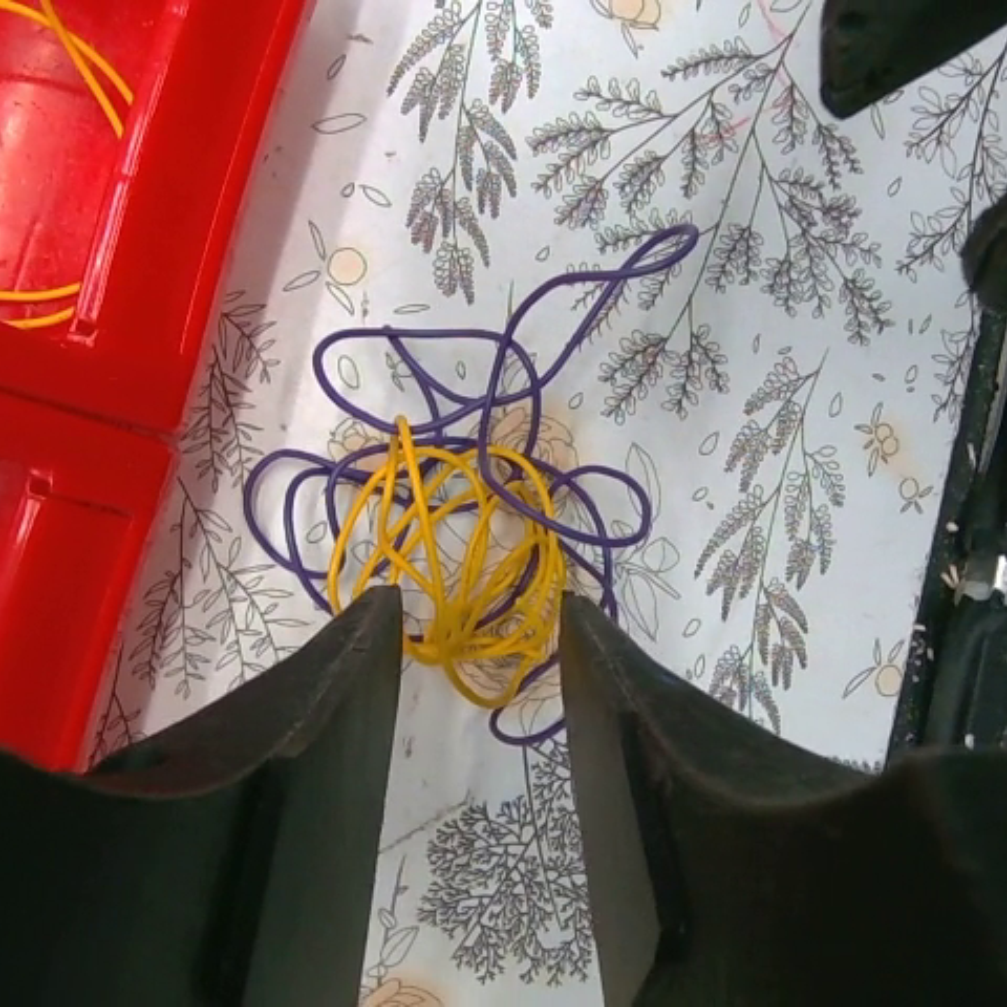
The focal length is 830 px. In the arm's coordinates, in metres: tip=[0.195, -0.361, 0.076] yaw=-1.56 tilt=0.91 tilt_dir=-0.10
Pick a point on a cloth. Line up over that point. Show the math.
Cloth: pixel (464, 152)
Where the gripper would land: (452, 591)
Error right in the image ~ 0.003 m
Error up in the image ~ 0.109 m
Image right, in the arm's axes = (cos(yaw), sin(yaw)) = (cos(-1.56), sin(-1.56)) = (0.011, -1.000)
Image up, in the arm's axes = (-sin(yaw), cos(yaw)) = (1.000, 0.011)
Move = error right * image right + error up * image up = 0.003 * (0.011, -1.000) + 0.109 * (1.000, 0.011) = (0.109, -0.002) m
Target = tip + move = (0.195, -0.361) + (0.109, -0.002) = (0.304, -0.363) m
Length of the move = sqrt(0.109**2 + (-0.002)**2) = 0.109 m
Lined up already (within 0.02 m)? 0.109 >= 0.02, so no
